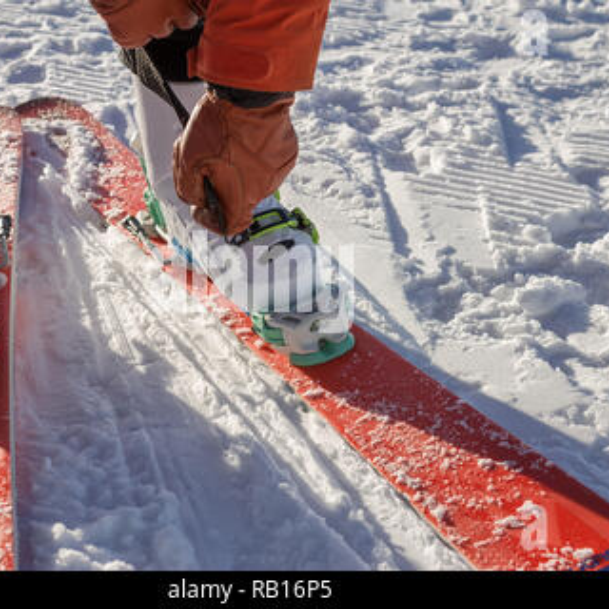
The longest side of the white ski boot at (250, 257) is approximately 37.4 cm.
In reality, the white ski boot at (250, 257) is 12.1 cm wide.
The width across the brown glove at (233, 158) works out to 13.6 cm.
